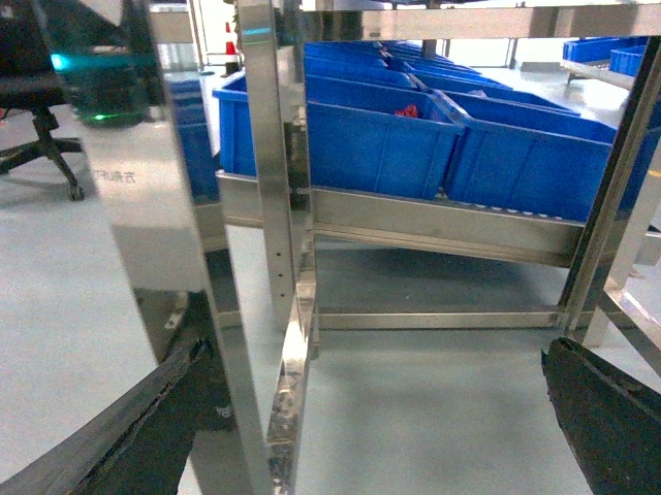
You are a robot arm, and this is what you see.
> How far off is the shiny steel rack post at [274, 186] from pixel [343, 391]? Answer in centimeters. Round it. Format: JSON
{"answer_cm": 41}
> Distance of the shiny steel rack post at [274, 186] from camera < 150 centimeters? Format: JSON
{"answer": true}
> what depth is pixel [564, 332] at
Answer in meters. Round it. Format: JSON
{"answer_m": 0.93}
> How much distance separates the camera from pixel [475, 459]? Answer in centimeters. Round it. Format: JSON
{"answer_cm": 67}
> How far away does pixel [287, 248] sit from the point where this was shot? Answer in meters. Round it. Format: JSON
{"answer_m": 0.79}
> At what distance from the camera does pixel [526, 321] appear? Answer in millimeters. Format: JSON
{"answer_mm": 909}
